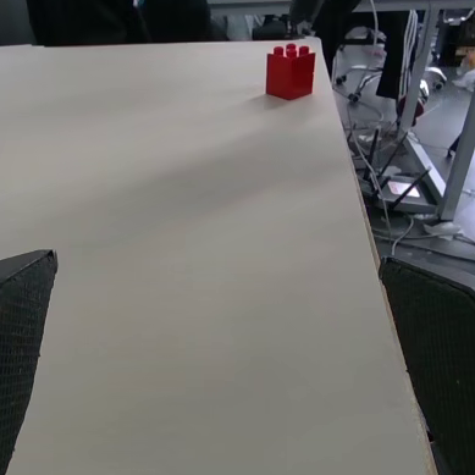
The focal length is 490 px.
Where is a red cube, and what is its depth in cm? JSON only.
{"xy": [290, 71], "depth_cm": 42.9}
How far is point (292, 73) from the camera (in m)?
0.43
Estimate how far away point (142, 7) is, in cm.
92.4
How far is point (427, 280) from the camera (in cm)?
8.5
